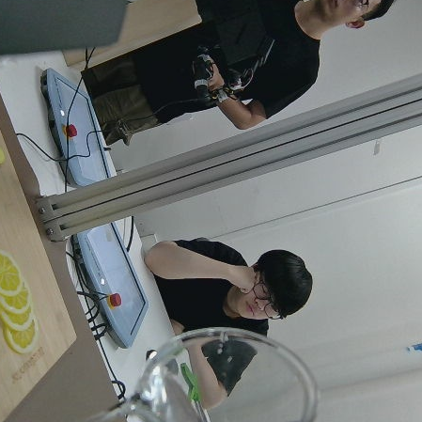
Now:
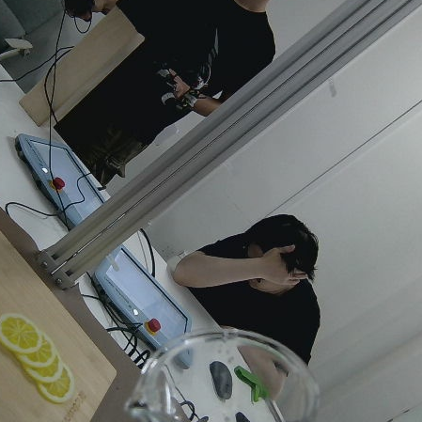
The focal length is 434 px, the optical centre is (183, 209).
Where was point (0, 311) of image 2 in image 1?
out of view
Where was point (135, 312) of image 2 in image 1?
[102, 281]
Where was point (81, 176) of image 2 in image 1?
[92, 131]
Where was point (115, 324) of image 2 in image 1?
[80, 288]
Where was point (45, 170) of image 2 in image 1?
[62, 113]
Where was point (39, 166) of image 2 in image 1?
[58, 108]
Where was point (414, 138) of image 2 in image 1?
[404, 207]
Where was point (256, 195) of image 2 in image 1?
[241, 206]
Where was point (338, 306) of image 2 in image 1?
[278, 335]
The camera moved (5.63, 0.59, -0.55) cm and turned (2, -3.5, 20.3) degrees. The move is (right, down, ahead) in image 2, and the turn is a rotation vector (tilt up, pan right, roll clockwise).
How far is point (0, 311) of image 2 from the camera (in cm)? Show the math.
In image 1: out of view, so can't triangulate
Estimated depth ≈ 51.0 cm
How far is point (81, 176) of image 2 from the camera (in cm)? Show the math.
In image 1: (92, 131)
Lens distortion: small
Without the rotation = (92, 131) rotated by (-2, 3.5, -20.3) degrees = (101, 178)
Shift in x = 101 − 81 = 20 px
Pixels from centre = 101 − 183 = -82 px
Depth = (focal length × move right − pixels from centre × move ahead) / shift = (434 × 5.63 − (-82) × (-0.55)) / 20 = (2443.42 − 45.1) / 20 = 2398.32 / 20 = 119.9 cm
